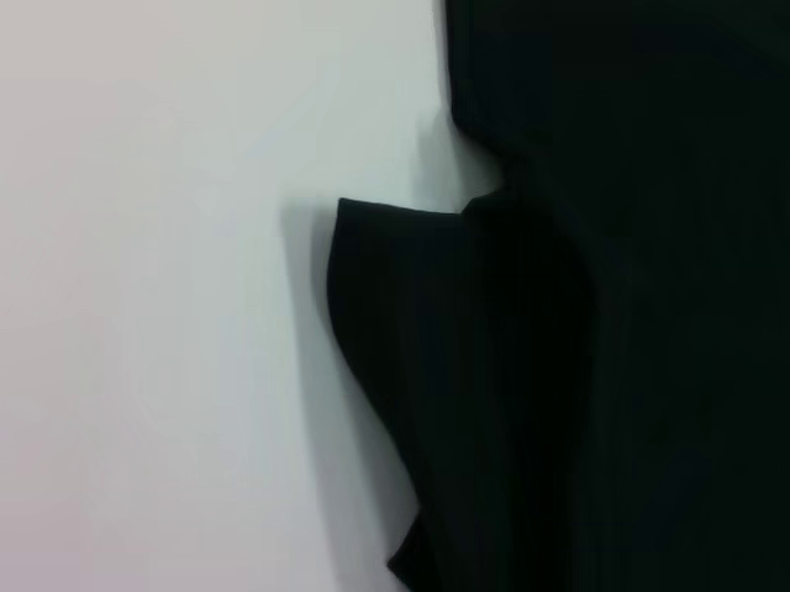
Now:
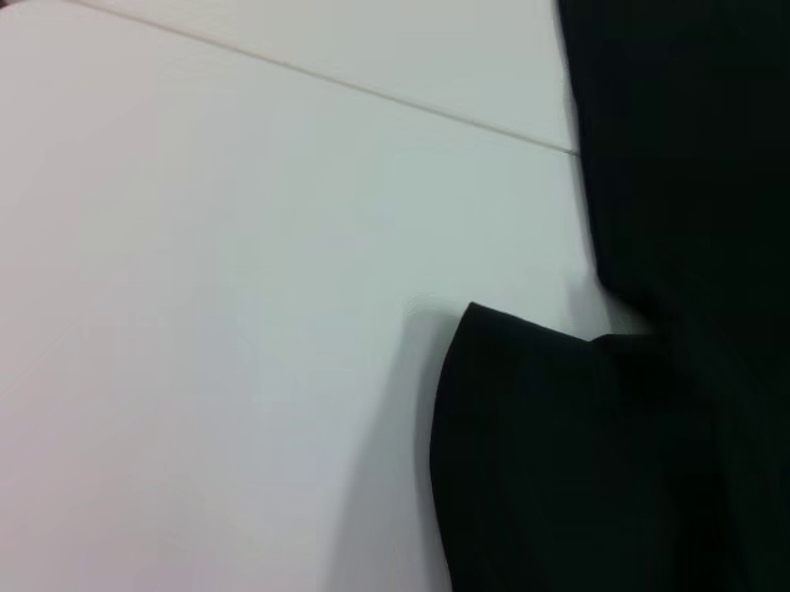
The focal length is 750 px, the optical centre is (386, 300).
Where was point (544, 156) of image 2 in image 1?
out of view
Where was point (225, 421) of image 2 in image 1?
out of view
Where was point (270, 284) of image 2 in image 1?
[40, 102]
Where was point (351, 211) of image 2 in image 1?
[153, 24]
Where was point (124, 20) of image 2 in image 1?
out of view
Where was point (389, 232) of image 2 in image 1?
[201, 51]
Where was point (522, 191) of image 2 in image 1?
[368, 17]
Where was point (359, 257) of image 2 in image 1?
[161, 77]
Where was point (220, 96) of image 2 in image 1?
out of view
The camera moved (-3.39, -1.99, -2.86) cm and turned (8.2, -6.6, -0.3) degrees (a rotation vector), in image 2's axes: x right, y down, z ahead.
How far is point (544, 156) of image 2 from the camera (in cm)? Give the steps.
Match in image 1: out of view, so can't triangulate
Estimated depth ≈ 37.6 cm
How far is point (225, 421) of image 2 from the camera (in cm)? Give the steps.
Match in image 1: out of view, so can't triangulate
Estimated depth ≈ 23.5 cm
